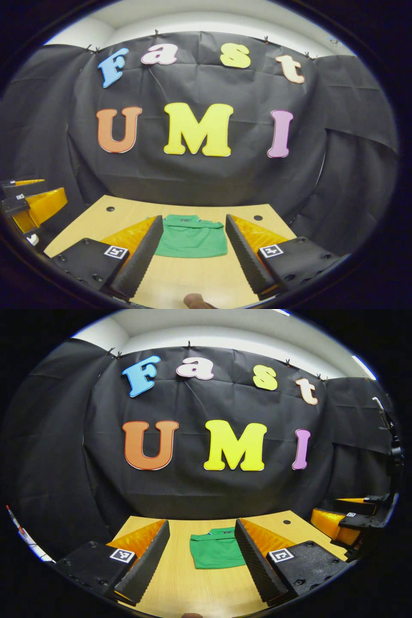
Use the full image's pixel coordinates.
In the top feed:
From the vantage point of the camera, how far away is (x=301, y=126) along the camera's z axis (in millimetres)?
735

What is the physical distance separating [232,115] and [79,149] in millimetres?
995

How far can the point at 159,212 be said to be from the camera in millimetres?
673

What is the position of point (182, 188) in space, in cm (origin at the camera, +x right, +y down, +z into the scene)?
(-13.0, 22.6, 76.8)

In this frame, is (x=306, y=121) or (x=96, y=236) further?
(x=306, y=121)

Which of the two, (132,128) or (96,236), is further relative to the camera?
(132,128)

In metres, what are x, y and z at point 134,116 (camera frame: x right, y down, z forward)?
(-0.393, -0.249, 0.673)

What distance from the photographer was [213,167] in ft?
2.459

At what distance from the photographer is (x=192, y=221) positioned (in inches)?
24.79

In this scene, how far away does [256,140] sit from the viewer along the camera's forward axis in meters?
0.736

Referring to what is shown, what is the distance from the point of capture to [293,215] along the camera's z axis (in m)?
0.850

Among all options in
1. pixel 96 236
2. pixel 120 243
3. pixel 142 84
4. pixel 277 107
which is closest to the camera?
pixel 120 243

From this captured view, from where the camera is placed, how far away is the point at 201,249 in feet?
1.405

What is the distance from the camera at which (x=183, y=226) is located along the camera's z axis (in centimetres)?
57.9

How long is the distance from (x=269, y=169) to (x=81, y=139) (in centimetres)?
120.9

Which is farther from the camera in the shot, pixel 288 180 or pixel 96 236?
pixel 288 180

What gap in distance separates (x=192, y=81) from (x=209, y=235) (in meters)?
0.906

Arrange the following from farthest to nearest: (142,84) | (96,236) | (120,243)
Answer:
(142,84)
(96,236)
(120,243)

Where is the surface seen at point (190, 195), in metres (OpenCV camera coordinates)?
(-0.092, 0.274, 0.781)

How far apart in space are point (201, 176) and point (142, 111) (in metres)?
0.530

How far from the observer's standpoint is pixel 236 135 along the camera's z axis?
73.6cm

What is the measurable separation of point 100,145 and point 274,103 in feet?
3.653

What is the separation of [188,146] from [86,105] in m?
0.764
